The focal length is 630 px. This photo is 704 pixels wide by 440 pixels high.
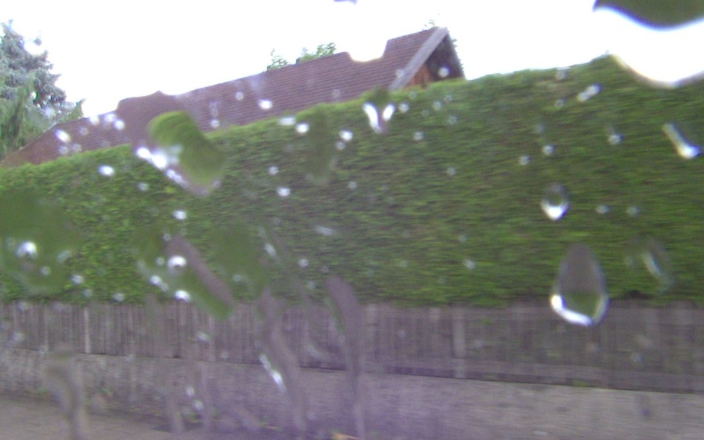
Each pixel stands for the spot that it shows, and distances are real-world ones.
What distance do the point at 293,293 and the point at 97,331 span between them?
2643mm

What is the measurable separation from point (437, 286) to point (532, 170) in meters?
1.04

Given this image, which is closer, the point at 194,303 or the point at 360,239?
the point at 360,239

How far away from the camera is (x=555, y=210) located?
4.31 metres

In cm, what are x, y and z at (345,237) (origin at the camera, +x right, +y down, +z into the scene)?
(-6, 14, 511)

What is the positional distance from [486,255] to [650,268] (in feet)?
3.40

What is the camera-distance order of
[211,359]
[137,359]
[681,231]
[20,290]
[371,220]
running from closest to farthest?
[681,231] < [371,220] < [211,359] < [137,359] < [20,290]

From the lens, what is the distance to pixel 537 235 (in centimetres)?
436

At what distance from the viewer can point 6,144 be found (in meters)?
12.0

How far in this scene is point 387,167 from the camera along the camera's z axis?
4980mm

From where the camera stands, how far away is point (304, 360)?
5295 mm

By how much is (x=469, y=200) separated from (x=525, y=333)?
0.99 metres

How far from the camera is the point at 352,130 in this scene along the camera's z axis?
202 inches

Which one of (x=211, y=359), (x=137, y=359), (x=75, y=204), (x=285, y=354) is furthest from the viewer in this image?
(x=75, y=204)

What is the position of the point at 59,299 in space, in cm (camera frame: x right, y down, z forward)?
(-333, 86, 696)

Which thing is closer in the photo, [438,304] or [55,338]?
[438,304]

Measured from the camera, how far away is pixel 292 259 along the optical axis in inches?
211

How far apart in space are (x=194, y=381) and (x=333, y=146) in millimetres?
2502

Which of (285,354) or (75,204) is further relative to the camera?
(75,204)

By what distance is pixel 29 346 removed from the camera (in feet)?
23.5

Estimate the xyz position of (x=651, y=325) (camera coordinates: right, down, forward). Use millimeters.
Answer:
(1909, 652, 4086)

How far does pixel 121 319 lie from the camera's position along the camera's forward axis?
6439 mm

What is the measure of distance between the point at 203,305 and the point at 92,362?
1.66 meters
